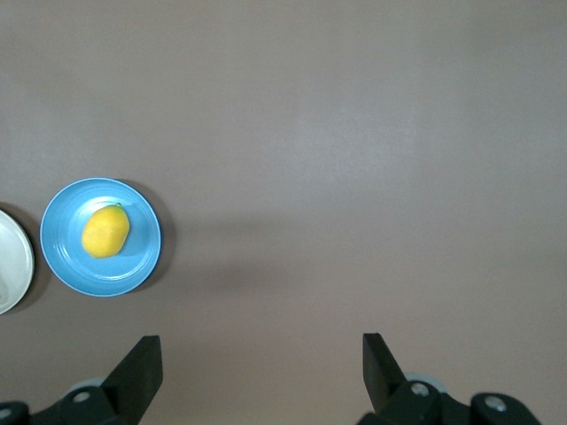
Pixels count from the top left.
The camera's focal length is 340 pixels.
Input: Side offset from my fingertips to the lemon @ (107, 227) (metres)? A rough figure will do. Use signs: + is right.
Output: -0.26
Input: find the forward offset of the lemon @ (107, 227) from the fingertips along the tool axis
(in metres) A rough figure will do.
Output: 0.36
